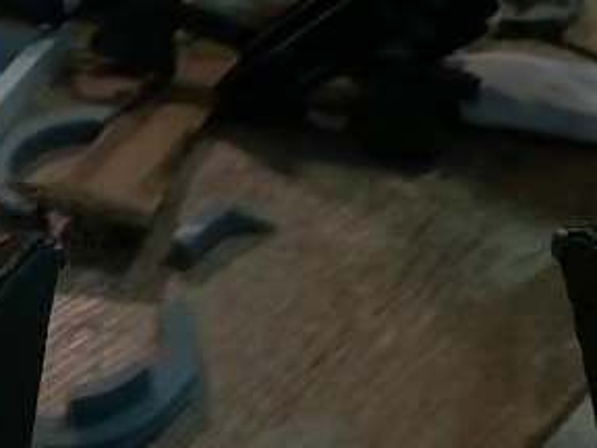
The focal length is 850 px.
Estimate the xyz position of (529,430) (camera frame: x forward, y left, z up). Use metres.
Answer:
(0.215, -0.056, -0.050)

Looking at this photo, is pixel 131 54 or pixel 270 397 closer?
pixel 270 397

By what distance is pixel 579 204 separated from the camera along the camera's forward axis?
0.936ft

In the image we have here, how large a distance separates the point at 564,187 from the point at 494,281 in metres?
0.057

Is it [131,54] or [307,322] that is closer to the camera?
[307,322]

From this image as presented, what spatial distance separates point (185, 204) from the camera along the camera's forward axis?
279mm

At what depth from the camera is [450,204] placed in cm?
28.2

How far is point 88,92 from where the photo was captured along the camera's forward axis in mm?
318

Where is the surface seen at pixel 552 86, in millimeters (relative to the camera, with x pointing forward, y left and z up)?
(328, -98, 54)

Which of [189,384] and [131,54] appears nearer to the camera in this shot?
[189,384]

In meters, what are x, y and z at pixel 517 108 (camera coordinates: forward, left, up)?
(0.312, -0.080, 0.043)

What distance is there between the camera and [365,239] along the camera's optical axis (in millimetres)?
267

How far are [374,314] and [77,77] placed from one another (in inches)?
6.35

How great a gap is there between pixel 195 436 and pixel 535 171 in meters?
0.157

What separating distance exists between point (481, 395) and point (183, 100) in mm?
154

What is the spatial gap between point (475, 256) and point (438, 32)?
0.082m

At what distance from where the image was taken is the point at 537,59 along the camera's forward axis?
0.343 metres

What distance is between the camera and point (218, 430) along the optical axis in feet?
0.690

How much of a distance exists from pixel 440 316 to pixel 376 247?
0.106ft

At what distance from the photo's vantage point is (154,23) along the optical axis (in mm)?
318

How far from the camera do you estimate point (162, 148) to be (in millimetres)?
289
